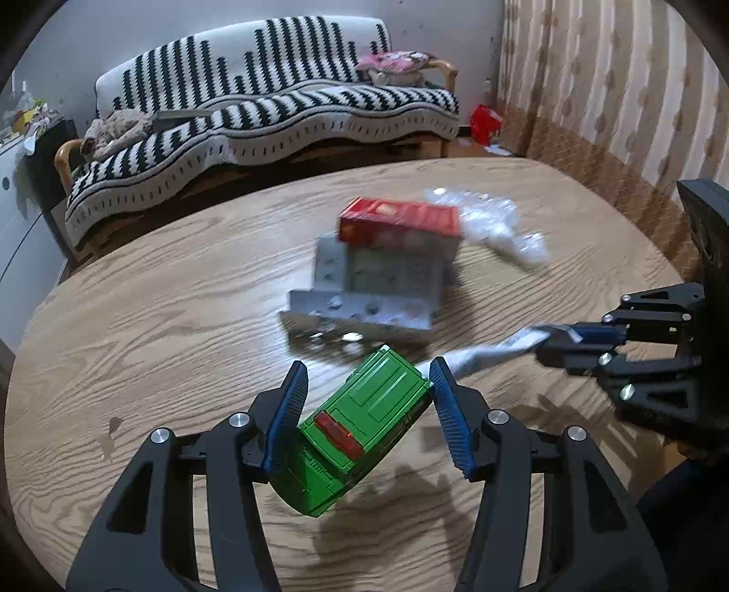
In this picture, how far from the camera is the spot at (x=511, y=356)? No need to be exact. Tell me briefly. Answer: Around 14 cm.
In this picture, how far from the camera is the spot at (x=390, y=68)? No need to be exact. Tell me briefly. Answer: Around 99 cm.
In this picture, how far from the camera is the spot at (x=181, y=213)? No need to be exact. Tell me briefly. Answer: Around 76 cm.
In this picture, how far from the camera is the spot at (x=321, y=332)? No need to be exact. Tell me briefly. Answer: Around 21 cm.
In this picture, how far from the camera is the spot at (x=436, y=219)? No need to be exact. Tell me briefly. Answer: Around 20 cm.
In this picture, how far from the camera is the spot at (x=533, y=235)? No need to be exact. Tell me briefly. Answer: Around 31 cm.
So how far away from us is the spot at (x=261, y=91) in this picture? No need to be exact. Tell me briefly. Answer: Somewhere near 98 cm.
